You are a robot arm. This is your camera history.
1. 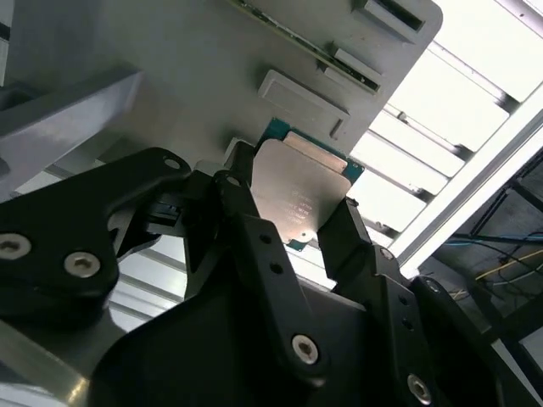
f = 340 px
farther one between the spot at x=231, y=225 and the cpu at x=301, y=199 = The cpu at x=301, y=199
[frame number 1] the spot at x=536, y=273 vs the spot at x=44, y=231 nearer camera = The spot at x=44, y=231
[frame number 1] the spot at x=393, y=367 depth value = 6.8 cm
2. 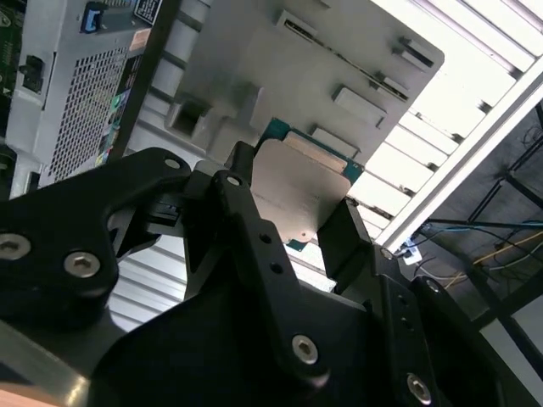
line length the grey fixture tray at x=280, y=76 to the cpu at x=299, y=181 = 22.6 cm
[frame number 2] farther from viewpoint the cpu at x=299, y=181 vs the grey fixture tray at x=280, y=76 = The grey fixture tray
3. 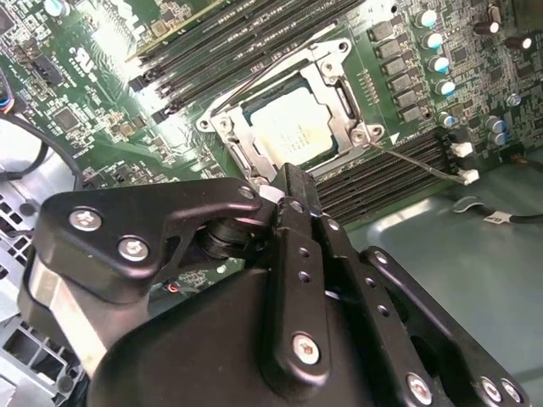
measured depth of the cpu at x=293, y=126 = 20.8 cm
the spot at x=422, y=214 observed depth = 23.8 cm
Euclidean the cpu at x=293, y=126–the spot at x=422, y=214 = 11.4 cm
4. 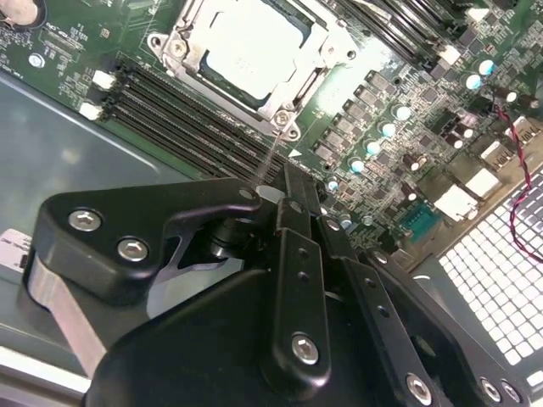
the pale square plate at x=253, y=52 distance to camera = 18.5 cm
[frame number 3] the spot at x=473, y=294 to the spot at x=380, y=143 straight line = 10.5 cm
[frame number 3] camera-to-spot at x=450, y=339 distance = 9.1 cm
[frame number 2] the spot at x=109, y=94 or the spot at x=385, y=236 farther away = The spot at x=385, y=236
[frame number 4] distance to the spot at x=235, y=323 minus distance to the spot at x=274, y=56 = -11.6 cm
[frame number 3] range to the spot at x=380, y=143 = 22.2 cm
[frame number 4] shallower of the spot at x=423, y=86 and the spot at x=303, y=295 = The spot at x=303, y=295
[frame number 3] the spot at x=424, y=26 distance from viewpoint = 18.4 cm
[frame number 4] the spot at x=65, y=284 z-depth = 6.7 cm
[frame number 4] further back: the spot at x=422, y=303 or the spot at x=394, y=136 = The spot at x=394, y=136
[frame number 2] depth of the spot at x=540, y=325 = 114.8 cm
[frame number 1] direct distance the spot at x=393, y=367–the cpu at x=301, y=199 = 8.4 cm
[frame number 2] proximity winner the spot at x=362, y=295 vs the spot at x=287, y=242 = The spot at x=362, y=295
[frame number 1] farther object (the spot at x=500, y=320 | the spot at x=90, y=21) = The spot at x=500, y=320
